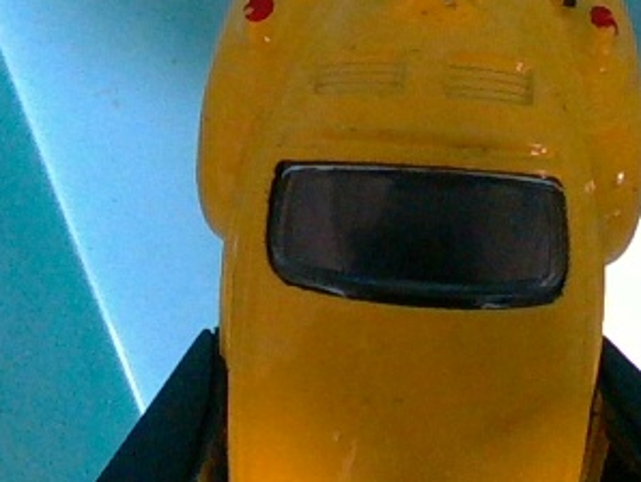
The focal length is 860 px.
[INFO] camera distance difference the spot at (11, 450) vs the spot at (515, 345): 6 cm
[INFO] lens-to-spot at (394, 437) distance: 8 cm
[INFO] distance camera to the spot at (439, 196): 8 cm
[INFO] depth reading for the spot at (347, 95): 8 cm
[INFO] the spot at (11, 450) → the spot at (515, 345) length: 9 cm
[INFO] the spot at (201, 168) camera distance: 9 cm
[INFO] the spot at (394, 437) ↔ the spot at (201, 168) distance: 4 cm
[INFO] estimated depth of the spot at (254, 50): 9 cm
